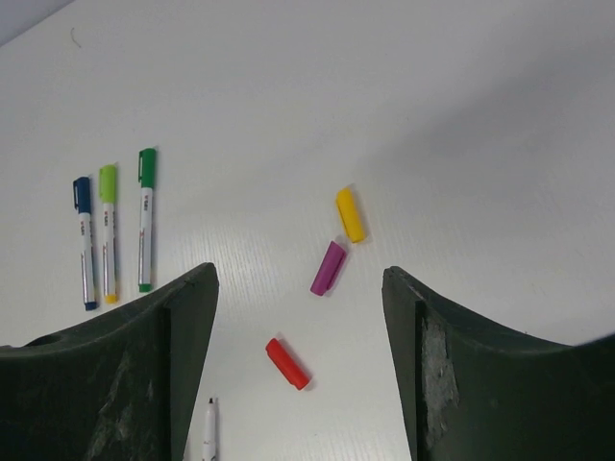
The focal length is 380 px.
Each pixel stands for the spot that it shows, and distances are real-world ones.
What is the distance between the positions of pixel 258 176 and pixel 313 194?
0.055 m

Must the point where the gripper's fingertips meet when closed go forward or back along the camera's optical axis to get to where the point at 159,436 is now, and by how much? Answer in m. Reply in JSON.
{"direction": "back", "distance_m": 0.053}

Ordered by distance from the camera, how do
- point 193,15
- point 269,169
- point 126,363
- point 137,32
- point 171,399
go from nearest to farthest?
1. point 126,363
2. point 171,399
3. point 269,169
4. point 193,15
5. point 137,32

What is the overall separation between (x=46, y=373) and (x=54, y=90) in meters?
0.514

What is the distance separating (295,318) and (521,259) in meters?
0.166

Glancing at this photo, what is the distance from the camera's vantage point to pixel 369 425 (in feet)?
0.858

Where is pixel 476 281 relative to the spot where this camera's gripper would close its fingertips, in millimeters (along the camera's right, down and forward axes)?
(112, 20, 106)

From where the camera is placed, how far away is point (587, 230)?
0.238 m

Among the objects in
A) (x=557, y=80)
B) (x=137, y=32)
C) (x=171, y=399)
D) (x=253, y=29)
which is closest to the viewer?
(x=171, y=399)

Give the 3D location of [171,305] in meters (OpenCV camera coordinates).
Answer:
(-0.039, 0.022, 0.104)

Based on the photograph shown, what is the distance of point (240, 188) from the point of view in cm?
33.3

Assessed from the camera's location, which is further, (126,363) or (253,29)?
(253,29)

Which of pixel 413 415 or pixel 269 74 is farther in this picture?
pixel 269 74

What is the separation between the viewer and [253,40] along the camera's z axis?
14.11 inches

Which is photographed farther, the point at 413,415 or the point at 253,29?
the point at 253,29

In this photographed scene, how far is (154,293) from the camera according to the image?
4.39 inches

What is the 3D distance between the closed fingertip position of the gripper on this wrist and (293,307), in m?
0.154

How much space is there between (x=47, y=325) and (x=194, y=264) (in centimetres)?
18.6

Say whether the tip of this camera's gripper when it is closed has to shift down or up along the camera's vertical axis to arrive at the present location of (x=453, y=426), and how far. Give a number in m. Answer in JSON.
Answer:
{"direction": "down", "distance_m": 0.023}

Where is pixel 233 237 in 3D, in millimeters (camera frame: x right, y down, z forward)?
(-70, 9, 326)

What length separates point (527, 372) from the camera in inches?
1.91

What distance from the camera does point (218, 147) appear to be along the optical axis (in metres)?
0.349

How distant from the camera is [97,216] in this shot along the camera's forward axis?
1.264ft

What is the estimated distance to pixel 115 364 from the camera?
7.6 centimetres

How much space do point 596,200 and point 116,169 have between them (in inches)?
16.38

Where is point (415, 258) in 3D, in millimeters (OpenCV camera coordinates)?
(72, 22, 271)

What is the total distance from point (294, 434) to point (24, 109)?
0.492 metres
